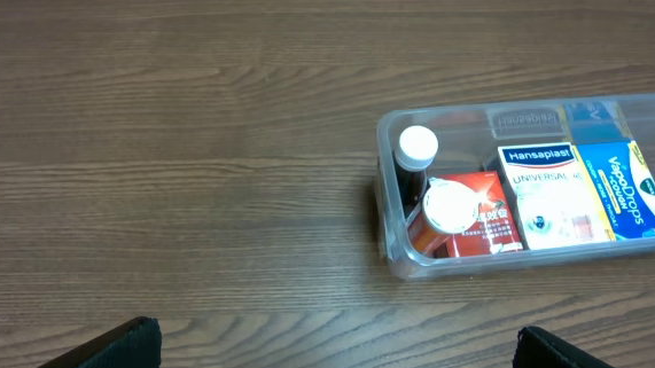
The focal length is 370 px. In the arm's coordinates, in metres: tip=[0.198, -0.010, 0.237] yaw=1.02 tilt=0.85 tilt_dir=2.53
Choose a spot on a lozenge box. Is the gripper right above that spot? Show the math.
Lozenge box: at (639, 213)
Going straight down, the gripper lands at: (314, 355)
Gap right in the image: about 0.307 m
Gap up in the image: about 0.129 m
Image right, in the arm's axes = (cos(yaw), sin(yaw)) = (cos(1.02), sin(1.02)) = (0.523, 0.852)
Image up, in the arm's axes = (-sin(yaw), cos(yaw)) = (-0.852, 0.523)
Move = gap right * image right + gap up * image up = 0.307 * (0.523, 0.852) + 0.129 * (-0.852, 0.523) = (0.051, 0.329) m
Target = tip + move = (0.198, -0.010) + (0.051, 0.329) = (0.249, 0.319) m
Length of the move = sqrt(0.051^2 + 0.329^2) = 0.333 m
Lined up (within 0.02 m)? 0.333 >= 0.02, so no
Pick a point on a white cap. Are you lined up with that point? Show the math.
White cap: at (415, 153)
Going straight down, the gripper lands at: (314, 355)
Gap right in the image: about 0.067 m
Gap up in the image: about 0.137 m
Image right, in the arm's axes = (cos(yaw), sin(yaw)) = (cos(1.02), sin(1.02)) = (0.523, 0.852)
Image up, in the arm's axes = (-sin(yaw), cos(yaw)) = (-0.852, 0.523)
Move = gap right * image right + gap up * image up = 0.067 * (0.523, 0.852) + 0.137 * (-0.852, 0.523) = (-0.082, 0.129) m
Target = tip + move = (0.198, -0.010) + (-0.082, 0.129) = (0.116, 0.119) m
Length of the move = sqrt((-0.082)^2 + 0.129^2) = 0.153 m
Lined up (within 0.02 m)? 0.153 >= 0.02, so no
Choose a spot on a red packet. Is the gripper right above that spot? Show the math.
Red packet: at (489, 239)
Going straight down, the gripper lands at: (314, 355)
Gap right in the image: about 0.152 m
Gap up in the image: about 0.098 m
Image right, in the arm's axes = (cos(yaw), sin(yaw)) = (cos(1.02), sin(1.02)) = (0.523, 0.852)
Image up, in the arm's axes = (-sin(yaw), cos(yaw)) = (-0.852, 0.523)
Move = gap right * image right + gap up * image up = 0.152 * (0.523, 0.852) + 0.098 * (-0.852, 0.523) = (-0.004, 0.181) m
Target = tip + move = (0.198, -0.010) + (-0.004, 0.181) = (0.194, 0.171) m
Length of the move = sqrt((-0.004)^2 + 0.181^2) = 0.181 m
Lined up (within 0.02 m)? 0.181 >= 0.02, so no
